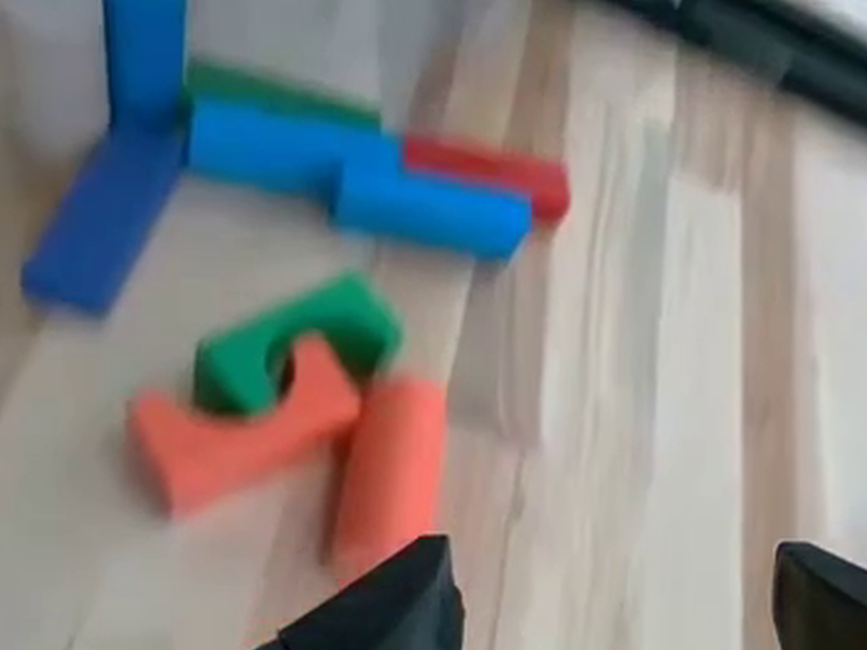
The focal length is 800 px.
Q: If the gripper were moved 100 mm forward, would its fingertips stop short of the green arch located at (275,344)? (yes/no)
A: yes
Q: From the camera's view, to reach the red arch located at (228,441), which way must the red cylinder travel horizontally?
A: left
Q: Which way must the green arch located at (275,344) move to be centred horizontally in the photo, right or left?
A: right
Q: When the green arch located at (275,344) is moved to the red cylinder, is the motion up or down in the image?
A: down
